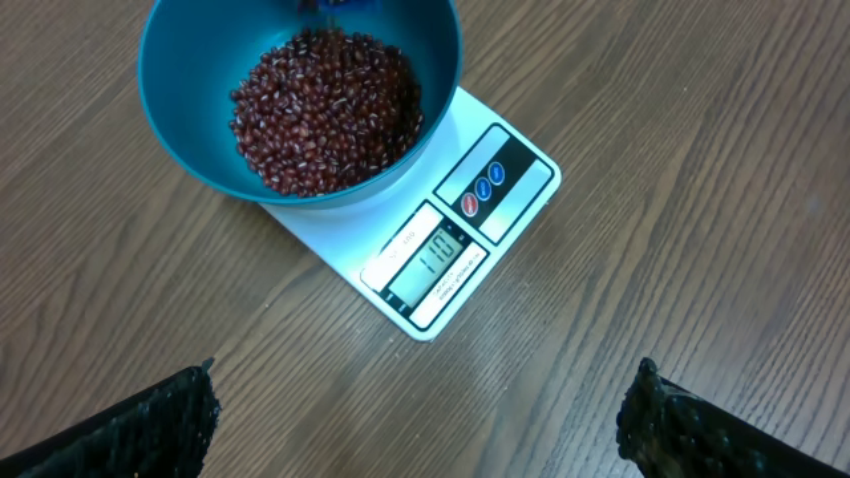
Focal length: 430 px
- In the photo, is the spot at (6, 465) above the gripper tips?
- No.
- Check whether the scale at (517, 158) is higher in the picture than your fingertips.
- Yes.
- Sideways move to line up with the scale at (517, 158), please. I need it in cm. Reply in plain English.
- Laterally, the scale at (517, 158) lies away from the gripper tips by 6.2 centimeters right.
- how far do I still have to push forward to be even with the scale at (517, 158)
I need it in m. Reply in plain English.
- To be level with the scale at (517, 158), the gripper must still advance 0.218 meters.
